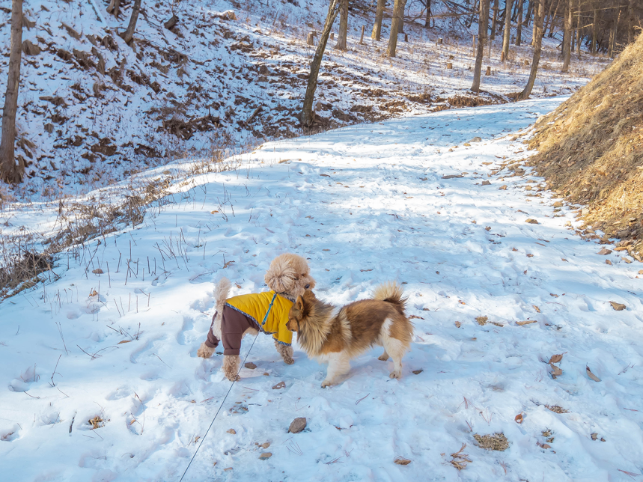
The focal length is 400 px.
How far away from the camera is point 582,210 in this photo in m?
7.54

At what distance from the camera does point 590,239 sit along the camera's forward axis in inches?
262

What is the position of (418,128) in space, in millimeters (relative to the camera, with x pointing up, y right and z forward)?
(4555, 3898, 16176)

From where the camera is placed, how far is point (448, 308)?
4.91 metres

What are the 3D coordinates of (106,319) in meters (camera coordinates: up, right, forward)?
(-0.87, -2.37, 4.34)

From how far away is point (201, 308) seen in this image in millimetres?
4692

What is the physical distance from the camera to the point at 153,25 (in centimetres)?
2193

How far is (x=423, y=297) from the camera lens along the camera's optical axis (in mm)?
5131

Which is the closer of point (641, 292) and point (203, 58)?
point (641, 292)

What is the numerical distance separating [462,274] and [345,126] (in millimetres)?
14197

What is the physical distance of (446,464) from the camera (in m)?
2.80

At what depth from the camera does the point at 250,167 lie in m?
10.6

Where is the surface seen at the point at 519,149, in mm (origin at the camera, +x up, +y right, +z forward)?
(2670, 5751, 11698)

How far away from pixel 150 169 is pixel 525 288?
1294 cm

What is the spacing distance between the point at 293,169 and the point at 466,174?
4.63 m

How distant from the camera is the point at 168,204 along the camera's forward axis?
809 cm

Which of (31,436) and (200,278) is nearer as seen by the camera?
(31,436)

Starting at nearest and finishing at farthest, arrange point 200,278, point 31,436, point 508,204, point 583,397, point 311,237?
point 31,436, point 583,397, point 200,278, point 311,237, point 508,204

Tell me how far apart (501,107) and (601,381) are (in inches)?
708

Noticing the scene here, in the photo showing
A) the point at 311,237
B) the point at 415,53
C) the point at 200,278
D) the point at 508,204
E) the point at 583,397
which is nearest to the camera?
the point at 583,397

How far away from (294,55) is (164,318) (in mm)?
23640

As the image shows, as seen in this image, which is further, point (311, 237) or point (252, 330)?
point (311, 237)

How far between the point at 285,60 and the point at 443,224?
19.8 m
